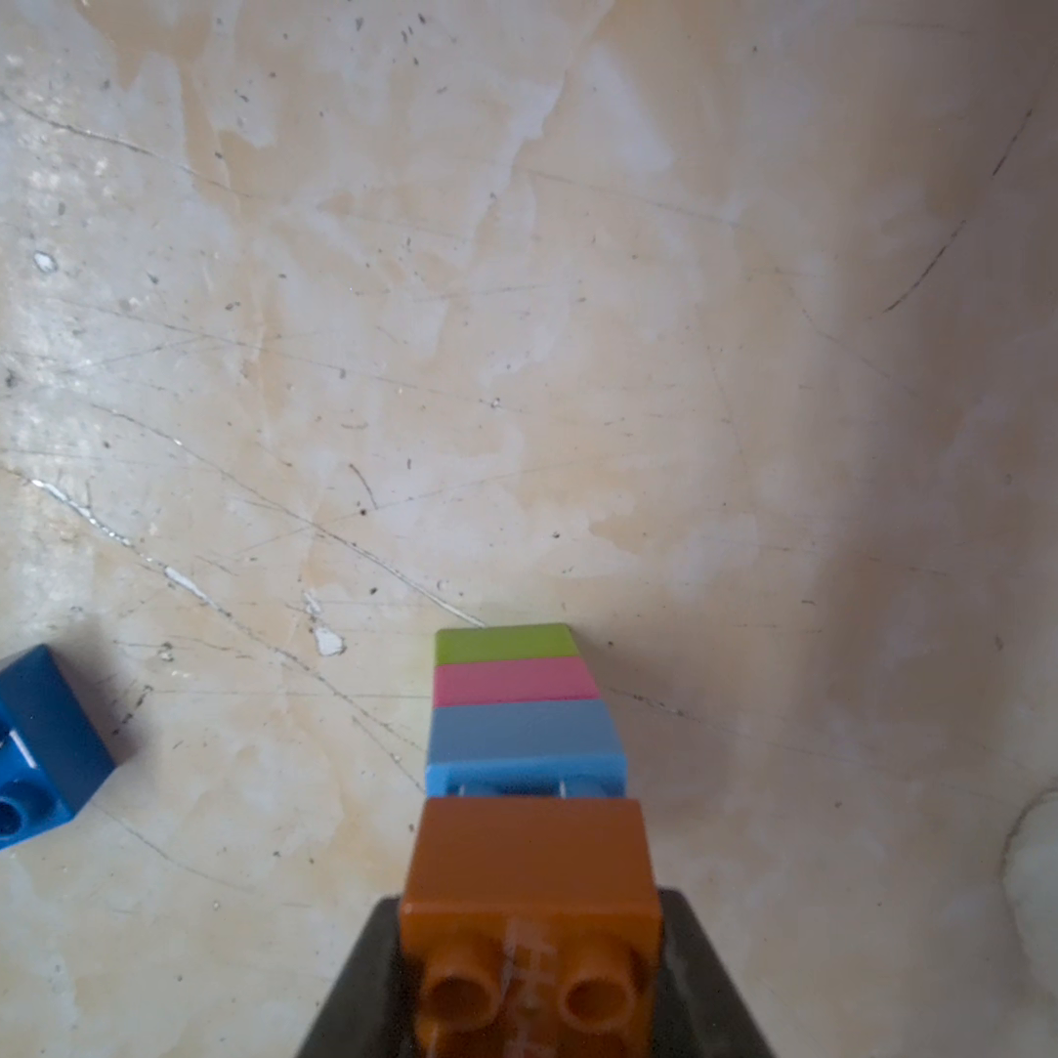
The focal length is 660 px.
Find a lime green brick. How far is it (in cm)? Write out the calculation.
Position in the image: (468, 645)
Edge pixels: (436, 648), (572, 638)
Size in the image = sqrt((572 - 436)**2 + (648 - 638)**2) = 136 px
Actual size ~ 3.1 cm
Depth = focal length * actual size / size in the image = 660 * 3.1 / 136 = 15.0 cm
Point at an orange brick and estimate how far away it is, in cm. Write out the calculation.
Position in the image: (532, 901)
Edge pixels: (404, 954), (657, 960)
Size in the image = sqrt((657 - 404)**2 + (960 - 954)**2) = 253 px
Actual size ~ 3.1 cm
Depth = focal length * actual size / size in the image = 660 * 3.1 / 253 = 8.1 cm
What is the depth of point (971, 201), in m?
0.145
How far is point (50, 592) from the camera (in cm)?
14.3
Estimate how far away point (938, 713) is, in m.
0.178
